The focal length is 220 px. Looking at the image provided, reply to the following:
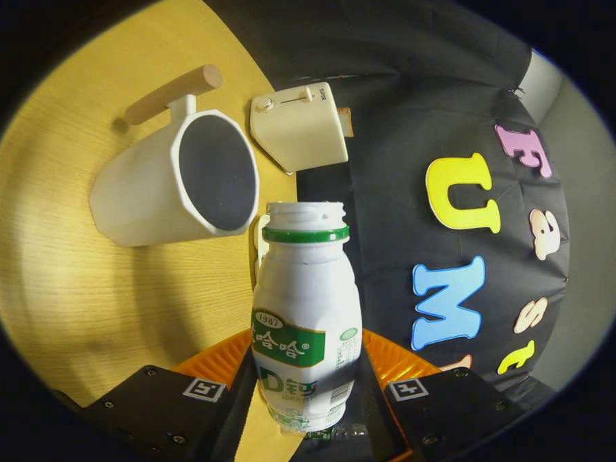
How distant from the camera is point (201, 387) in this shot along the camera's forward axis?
5.9cm

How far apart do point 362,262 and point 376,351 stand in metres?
0.59

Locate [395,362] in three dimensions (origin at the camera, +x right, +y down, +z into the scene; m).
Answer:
(0.044, 0.075, 0.088)

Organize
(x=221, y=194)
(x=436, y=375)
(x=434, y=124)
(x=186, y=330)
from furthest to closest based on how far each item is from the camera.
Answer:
(x=434, y=124), (x=186, y=330), (x=221, y=194), (x=436, y=375)

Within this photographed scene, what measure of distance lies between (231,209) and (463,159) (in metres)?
0.89

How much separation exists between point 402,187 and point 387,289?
15.24 inches

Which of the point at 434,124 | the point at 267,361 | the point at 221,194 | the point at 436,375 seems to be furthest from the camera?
the point at 434,124

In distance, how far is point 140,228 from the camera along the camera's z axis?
0.292 ft

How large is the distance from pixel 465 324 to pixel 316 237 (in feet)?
2.76

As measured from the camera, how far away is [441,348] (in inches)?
23.34

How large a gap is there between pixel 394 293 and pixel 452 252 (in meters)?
0.25

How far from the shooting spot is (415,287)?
25.26 inches

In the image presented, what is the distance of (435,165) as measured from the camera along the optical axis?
67.8 centimetres

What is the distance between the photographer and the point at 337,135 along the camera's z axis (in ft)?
1.23

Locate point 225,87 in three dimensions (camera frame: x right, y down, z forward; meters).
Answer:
(-0.134, -0.273, 0.276)

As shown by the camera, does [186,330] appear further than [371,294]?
No

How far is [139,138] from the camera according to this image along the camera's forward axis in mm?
121

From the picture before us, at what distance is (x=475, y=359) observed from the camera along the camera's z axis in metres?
0.55

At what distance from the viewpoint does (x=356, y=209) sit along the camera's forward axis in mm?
702

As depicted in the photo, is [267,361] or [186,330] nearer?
[267,361]

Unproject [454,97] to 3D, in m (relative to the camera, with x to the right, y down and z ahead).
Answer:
(0.683, -0.740, 0.697)

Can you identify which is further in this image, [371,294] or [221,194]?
[371,294]

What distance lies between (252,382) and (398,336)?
70.2 centimetres
